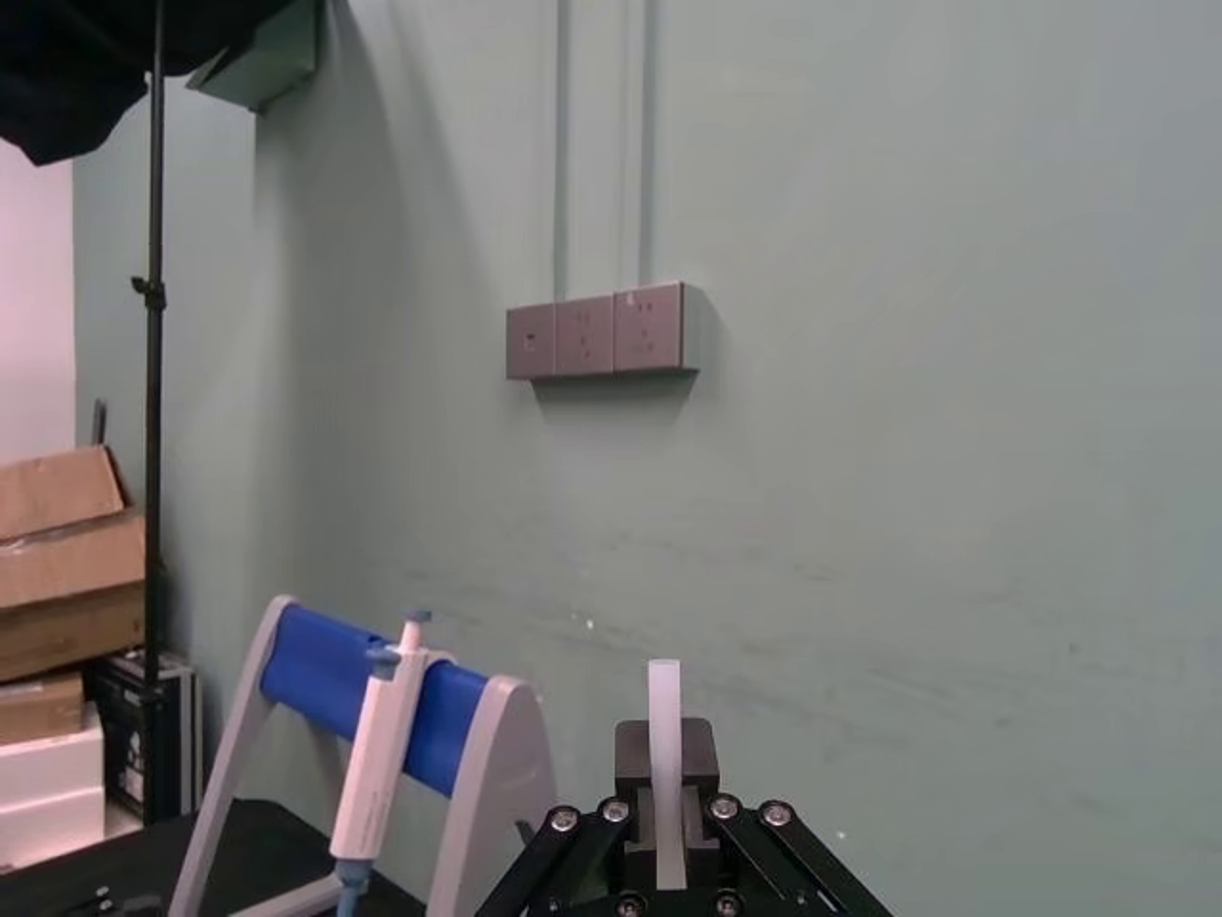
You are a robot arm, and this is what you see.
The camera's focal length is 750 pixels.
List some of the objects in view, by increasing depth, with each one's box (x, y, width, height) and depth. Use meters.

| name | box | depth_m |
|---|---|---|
| black cloth | [0, 800, 424, 117] | 0.722 |
| wall socket | [613, 283, 84, 90] | 0.769 |
| wall socket | [556, 294, 59, 82] | 0.831 |
| wall socket | [506, 304, 50, 76] | 0.889 |
| white box | [0, 785, 105, 82] | 1.414 |
| white box | [0, 705, 103, 107] | 1.416 |
| cardboard box | [0, 672, 84, 73] | 1.472 |
| cardboard box | [0, 447, 143, 235] | 1.537 |

